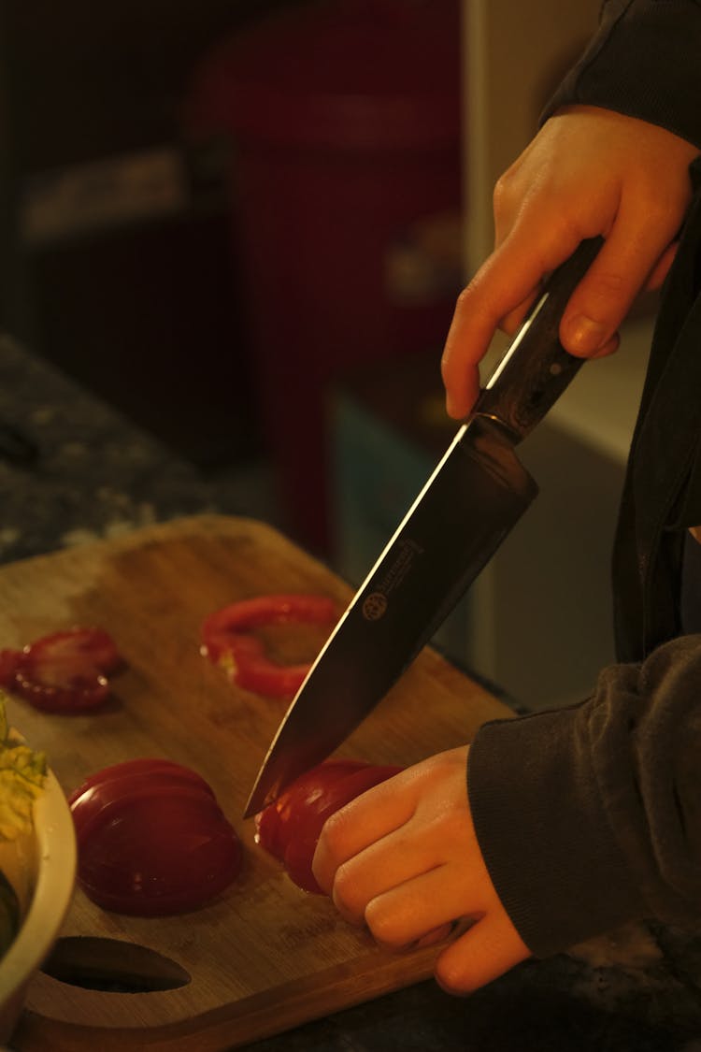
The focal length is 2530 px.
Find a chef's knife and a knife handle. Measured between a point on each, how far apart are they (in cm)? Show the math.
Chef's knife: pixel (434, 545), depth ≈ 116.6 cm
Knife handle: pixel (537, 354), depth ≈ 115.5 cm
Difference across the image ≈ 9.9 cm
Depth difference = 116.6 − 115.5 = 1.1 cm
Distance = √(difference across the image² + depth difference²) = √(9.9² + 1.1²) = 10.0 cm
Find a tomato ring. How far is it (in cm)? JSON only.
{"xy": [251, 650], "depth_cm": 126.0}
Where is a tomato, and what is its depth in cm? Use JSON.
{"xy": [152, 840], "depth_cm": 109.5}
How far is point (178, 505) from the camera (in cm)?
143.6
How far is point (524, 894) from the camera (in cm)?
101.2
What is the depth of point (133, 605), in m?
1.326
